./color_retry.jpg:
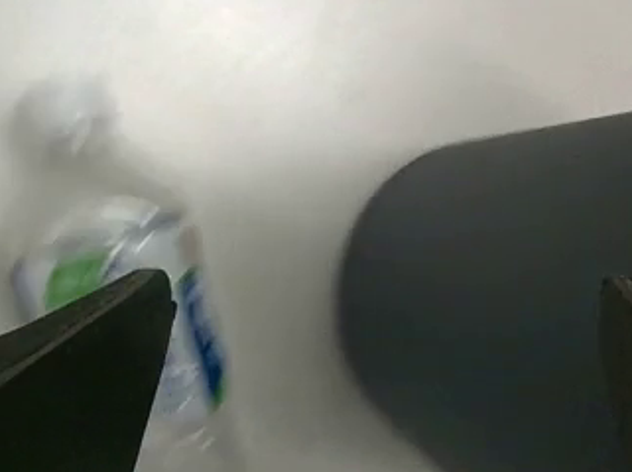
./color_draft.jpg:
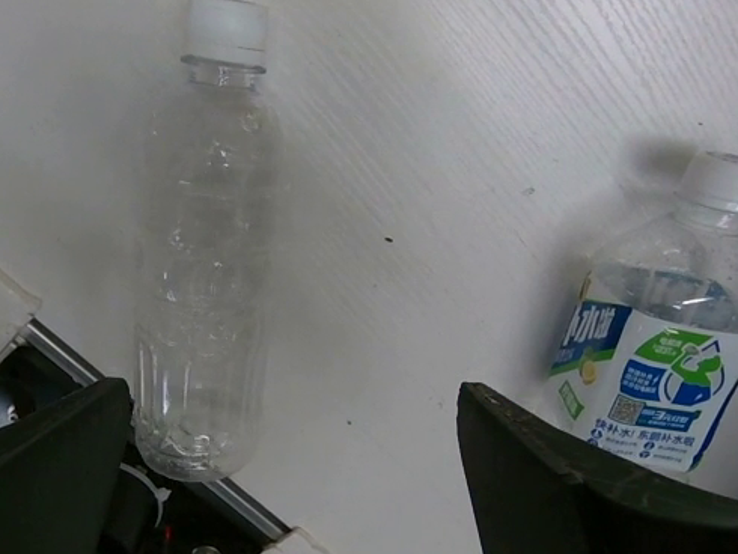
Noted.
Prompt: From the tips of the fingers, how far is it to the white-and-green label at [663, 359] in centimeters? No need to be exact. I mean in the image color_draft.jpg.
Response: Something like 17 centimetres.

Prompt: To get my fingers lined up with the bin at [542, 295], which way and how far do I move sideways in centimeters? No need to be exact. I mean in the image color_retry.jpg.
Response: Estimate: 4 centimetres to the right.

